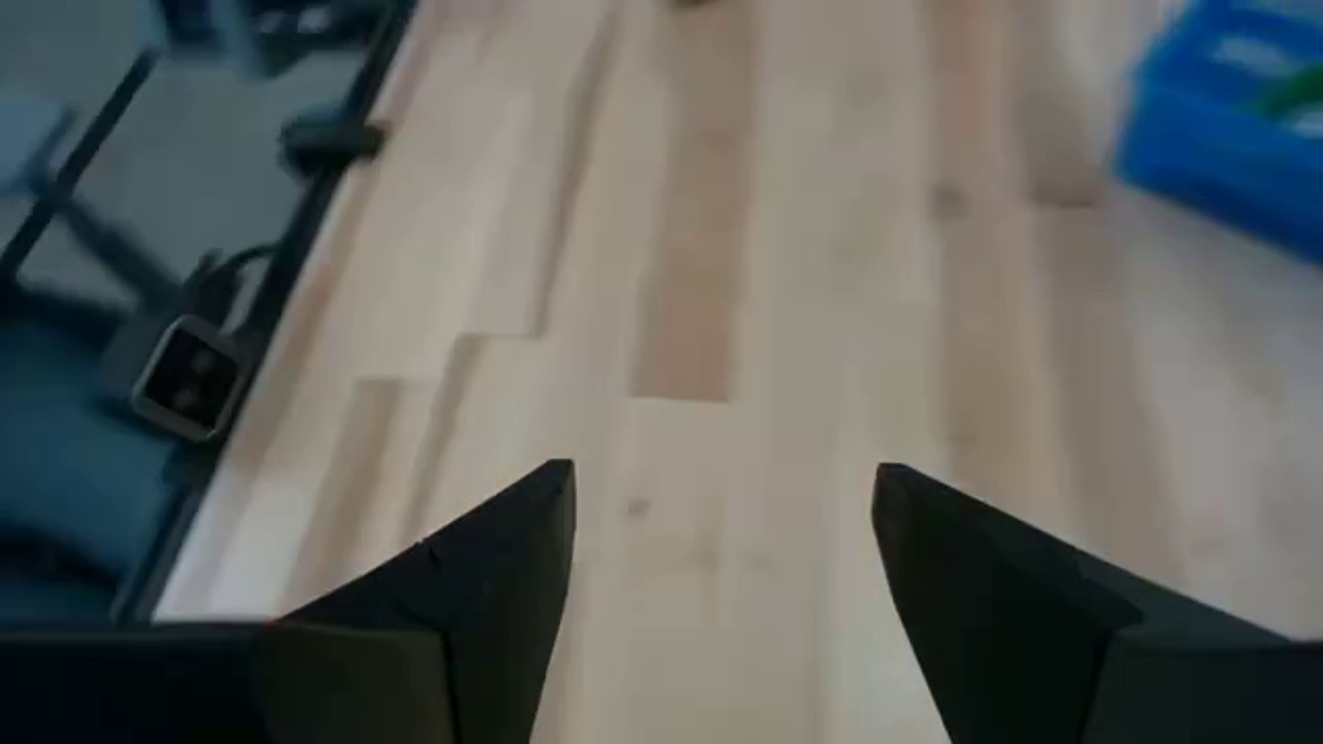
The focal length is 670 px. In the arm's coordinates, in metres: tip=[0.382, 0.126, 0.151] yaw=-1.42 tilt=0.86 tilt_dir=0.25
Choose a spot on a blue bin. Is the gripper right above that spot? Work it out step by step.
Blue bin: at (1210, 153)
Going straight down, the gripper lands at: (742, 632)
Gap right in the picture ≈ 0.207 m
Gap up in the picture ≈ 0.181 m
Picture right, in the arm's axes = (cos(yaw), sin(yaw)) = (cos(-1.42), sin(-1.42)) = (0.150, -0.989)
Picture up, in the arm's axes = (-sin(yaw), cos(yaw)) = (0.989, 0.150)
Move = gap right × picture right + gap up × picture up = 0.207 × (0.150, -0.989) + 0.181 × (0.989, 0.150) = (0.210, -0.178) m
New position = tip + move = (0.382, 0.126) + (0.210, -0.178) = (0.592, -0.052) m
Length of the move = √(0.210² + (-0.178)²) = 0.275 m
Lined up (within 0.02 m)? 0.275 ≥ 0.02, so no
